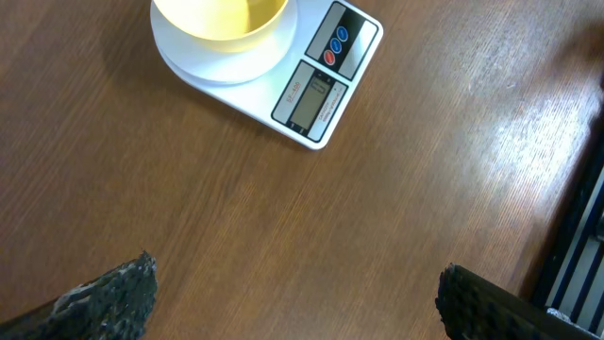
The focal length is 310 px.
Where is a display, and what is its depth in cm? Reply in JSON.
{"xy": [317, 90], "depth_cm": 30.8}
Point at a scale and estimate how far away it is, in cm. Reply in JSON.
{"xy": [288, 80], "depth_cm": 30.5}
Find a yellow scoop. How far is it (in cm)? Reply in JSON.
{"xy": [231, 24], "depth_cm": 29.0}
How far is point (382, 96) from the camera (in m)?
0.328
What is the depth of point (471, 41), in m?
0.337
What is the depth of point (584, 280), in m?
0.293
